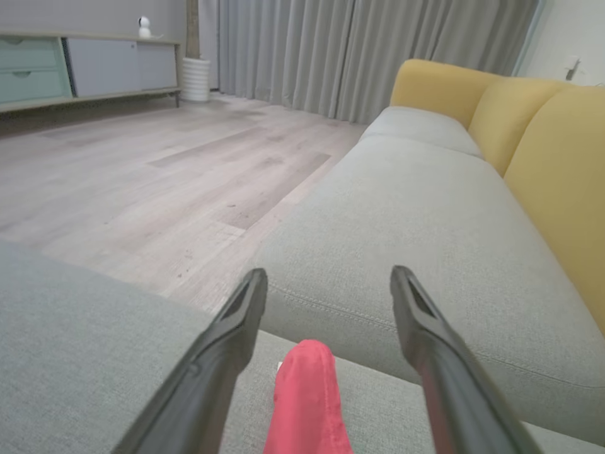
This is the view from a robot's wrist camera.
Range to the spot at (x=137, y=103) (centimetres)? 275.8
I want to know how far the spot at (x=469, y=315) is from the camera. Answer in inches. 15.5
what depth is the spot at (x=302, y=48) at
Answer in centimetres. 333.7
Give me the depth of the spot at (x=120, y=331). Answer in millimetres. 283
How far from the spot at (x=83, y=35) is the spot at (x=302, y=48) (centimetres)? 204.7
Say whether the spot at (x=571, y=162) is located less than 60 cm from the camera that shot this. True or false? False
